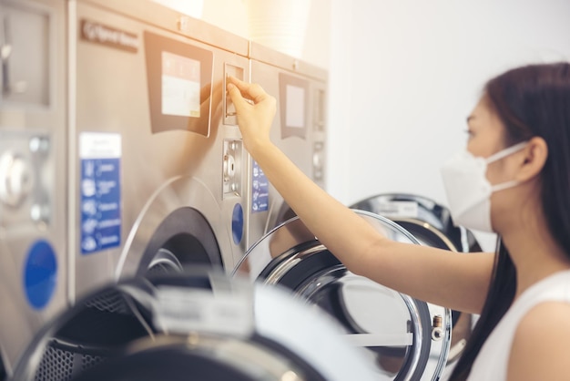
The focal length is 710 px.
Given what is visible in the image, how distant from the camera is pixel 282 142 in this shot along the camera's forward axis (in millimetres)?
2000

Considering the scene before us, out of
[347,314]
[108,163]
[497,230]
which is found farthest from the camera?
[347,314]

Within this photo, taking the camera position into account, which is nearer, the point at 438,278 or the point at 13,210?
the point at 13,210

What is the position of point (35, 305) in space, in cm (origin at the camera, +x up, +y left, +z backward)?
(-17, 37, -105)

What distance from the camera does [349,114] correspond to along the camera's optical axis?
362 cm

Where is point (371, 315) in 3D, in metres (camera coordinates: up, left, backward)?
(-0.36, -0.25, -2.05)

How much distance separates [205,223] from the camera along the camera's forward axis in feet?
5.10

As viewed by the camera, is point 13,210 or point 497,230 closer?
point 13,210

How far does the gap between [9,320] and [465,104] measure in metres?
2.83

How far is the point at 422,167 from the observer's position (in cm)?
352

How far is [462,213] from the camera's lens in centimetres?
143

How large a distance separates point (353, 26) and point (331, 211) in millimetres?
2144

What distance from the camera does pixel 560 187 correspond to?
49.3 inches

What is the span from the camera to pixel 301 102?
7.14ft

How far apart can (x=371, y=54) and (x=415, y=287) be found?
7.01ft

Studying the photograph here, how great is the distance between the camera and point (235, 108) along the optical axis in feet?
5.42

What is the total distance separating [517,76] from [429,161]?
2195mm

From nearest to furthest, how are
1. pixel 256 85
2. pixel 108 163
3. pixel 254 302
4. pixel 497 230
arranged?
pixel 254 302 → pixel 108 163 → pixel 497 230 → pixel 256 85

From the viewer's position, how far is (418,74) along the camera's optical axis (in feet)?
11.5

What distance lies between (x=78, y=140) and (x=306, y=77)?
47.8 inches

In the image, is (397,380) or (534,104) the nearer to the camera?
(534,104)

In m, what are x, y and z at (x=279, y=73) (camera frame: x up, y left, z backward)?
(0.33, 0.01, -1.98)

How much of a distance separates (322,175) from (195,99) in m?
1.04
